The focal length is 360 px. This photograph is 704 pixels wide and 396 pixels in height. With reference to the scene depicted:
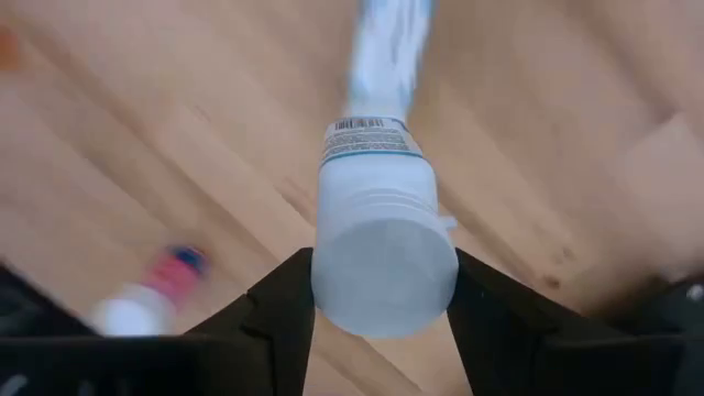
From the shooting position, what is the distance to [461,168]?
25.0 cm

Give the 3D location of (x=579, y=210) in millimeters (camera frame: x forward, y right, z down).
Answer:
(253, 164, 7)

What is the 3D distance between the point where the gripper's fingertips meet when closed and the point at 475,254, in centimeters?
18.6

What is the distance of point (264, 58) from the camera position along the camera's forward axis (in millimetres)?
236

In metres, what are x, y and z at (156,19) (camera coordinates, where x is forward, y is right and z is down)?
(0.233, -0.126, -0.120)

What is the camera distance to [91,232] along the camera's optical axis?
29.9 centimetres

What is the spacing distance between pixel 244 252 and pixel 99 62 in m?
0.170

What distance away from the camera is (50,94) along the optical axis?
10.19 inches

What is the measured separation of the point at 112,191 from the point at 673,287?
429mm

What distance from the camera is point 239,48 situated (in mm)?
235

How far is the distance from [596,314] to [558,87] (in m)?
0.183

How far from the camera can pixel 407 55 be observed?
0.595ft

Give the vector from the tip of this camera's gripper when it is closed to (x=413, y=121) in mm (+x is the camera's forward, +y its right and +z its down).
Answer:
(132, 33, -72)

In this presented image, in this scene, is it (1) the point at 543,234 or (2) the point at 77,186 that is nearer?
(1) the point at 543,234

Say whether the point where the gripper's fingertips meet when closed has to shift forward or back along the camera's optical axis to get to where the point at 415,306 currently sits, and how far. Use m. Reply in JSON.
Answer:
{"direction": "back", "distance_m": 0.017}

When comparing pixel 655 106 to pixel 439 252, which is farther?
pixel 655 106

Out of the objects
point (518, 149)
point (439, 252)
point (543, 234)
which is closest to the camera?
point (439, 252)

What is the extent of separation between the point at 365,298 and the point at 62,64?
11.30 inches

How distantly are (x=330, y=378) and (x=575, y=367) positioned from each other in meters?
0.317

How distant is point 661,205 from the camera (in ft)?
0.806

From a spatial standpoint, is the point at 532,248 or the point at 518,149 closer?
the point at 518,149

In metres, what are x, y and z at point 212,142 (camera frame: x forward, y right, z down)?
(0.260, -0.098, -0.043)

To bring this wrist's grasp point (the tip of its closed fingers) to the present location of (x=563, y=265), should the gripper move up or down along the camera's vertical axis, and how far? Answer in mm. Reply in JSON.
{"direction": "down", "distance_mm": 30}

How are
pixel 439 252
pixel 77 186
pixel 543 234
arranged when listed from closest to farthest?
pixel 439 252, pixel 543 234, pixel 77 186

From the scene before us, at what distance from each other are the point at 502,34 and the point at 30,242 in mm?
406

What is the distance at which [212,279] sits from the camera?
30.4cm

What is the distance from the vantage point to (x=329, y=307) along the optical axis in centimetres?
9.1
